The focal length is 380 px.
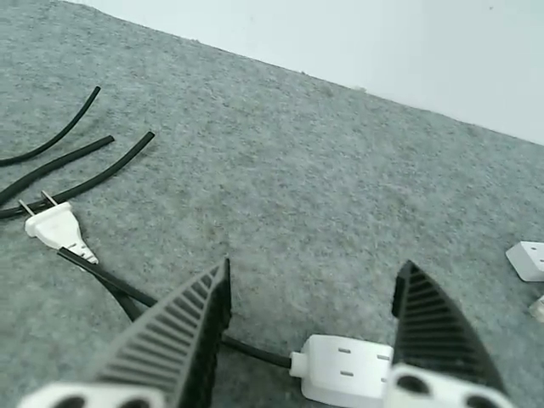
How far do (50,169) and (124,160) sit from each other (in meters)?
0.04

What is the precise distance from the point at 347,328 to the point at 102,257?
0.13 metres

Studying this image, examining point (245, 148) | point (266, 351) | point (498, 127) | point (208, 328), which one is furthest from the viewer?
point (498, 127)

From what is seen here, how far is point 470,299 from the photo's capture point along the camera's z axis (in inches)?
9.68

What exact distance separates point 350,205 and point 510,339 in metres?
0.13

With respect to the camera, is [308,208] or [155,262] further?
[308,208]

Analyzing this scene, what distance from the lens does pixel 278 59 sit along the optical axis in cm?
37.5

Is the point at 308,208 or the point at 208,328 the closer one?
the point at 208,328

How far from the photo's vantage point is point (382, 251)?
247 mm

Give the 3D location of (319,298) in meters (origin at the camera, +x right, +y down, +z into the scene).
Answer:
(0.027, 0.051, 0.210)

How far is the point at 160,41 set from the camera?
0.31 metres

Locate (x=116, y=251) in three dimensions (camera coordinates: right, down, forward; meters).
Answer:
(-0.076, 0.022, 0.189)

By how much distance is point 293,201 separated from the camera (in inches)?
9.78

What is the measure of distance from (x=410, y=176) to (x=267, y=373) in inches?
7.90

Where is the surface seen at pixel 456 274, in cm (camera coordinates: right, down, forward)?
(12.3, 4.6, 25.5)

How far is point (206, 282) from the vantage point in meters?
0.11

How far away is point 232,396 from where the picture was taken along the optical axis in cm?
16.6

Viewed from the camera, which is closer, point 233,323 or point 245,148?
point 233,323

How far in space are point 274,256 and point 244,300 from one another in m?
0.03

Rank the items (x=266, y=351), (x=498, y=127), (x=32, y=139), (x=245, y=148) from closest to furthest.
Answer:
(x=266, y=351) < (x=32, y=139) < (x=245, y=148) < (x=498, y=127)

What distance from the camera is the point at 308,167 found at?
27.4 cm

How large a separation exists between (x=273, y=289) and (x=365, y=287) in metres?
0.06

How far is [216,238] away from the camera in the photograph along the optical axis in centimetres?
21.2
